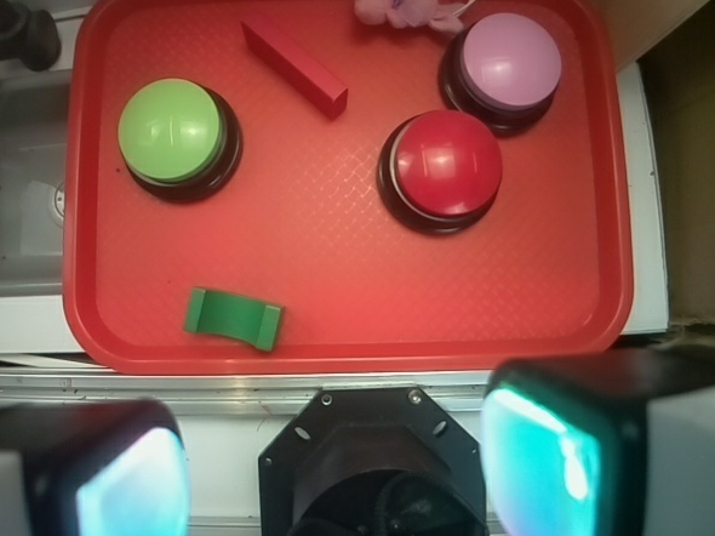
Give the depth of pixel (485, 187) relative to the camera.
268 mm, roughly.

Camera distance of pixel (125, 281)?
Close to 276 mm.

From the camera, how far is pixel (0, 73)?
It's 285 mm away.

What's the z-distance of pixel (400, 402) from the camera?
It's 270 mm away.

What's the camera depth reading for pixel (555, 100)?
That's 308 mm.

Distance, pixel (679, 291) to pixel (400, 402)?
I get 233 mm.

